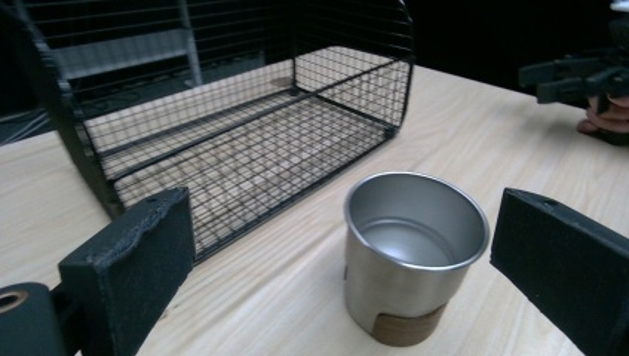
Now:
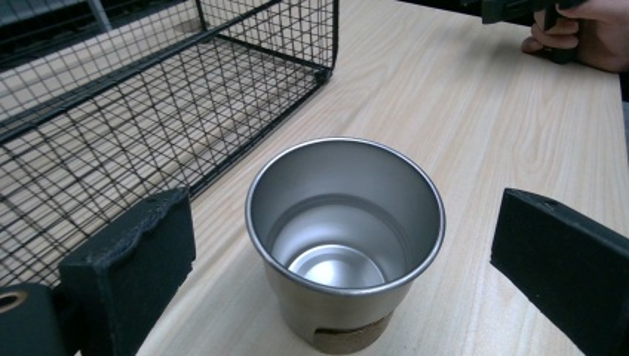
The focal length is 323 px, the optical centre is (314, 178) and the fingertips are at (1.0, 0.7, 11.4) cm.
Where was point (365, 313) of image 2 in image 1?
[422, 296]
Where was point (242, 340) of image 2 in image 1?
[314, 320]
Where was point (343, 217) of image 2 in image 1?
[404, 237]
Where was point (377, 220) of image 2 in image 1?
[432, 242]
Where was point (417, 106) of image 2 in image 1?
[472, 165]
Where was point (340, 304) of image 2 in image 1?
[404, 280]
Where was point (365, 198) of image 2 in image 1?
[425, 223]
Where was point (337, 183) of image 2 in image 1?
[404, 207]
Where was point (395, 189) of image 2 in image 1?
[450, 216]
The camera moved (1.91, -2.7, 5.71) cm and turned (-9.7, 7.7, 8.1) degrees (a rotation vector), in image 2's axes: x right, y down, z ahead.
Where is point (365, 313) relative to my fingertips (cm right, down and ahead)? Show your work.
Same point in image 1: (422, 296)
Lens distortion: small
Without the rotation = (422, 296) rotated by (9.7, -7.7, -8.1) degrees = (383, 222)
Shift in y = 222 - 313 = -91 px
Pixels from centre = 222 - 178 = 44 px
Depth = (focal length * move down - pixels from centre * move ahead) / shift = (323 * (-2.7) - 44 * 5.71) / (-91) = (-872.1 - 251.24) / (-91) = -1123.34 / (-91) = 12.3 cm
Right of the camera = (x - centre x) * depth / focal length = (365 - 314) * 12.3 / 323 = 1.9 cm
Down from the camera = (y - centre y) * depth / focal length = (313 - 178) * 12.3 / 323 = 5.1 cm
From the fingertips = (right, down, depth) - fingertips = (1.9, 5.1, 12.3) - (1.0, 0.7, 11.4) = (0.9, 4.4, 0.9) cm
Is that point where the fingertips would close? no
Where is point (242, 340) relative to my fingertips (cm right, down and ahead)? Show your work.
Same point in image 1: (314, 320)
Lens distortion: small
Without the rotation = (314, 320) rotated by (9.7, -7.7, -8.1) degrees = (287, 261)
Shift in y = 261 - 340 = -79 px
Pixels from centre = 261 - 178 = 83 px
Depth = (focal length * move down - pixels from centre * move ahead) / shift = (323 * (-2.7) - 83 * 5.71) / (-79) = (-872.1 - 473.93) / (-79) = -1346.03 / (-79) = 17.0 cm
Right of the camera = (x - centre x) * depth / focal length = (242 - 314) * 17.0 / 323 = -3.8 cm
Down from the camera = (y - centre y) * depth / focal length = (340 - 178) * 17.0 / 323 = 8.5 cm
From the fingertips = (right, down, depth) - fingertips = (-3.8, 8.5, 17.0) - (1.0, 0.7, 11.4) = (-4.8, 7.8, 5.6) cm
Is that point where the fingertips would close? no
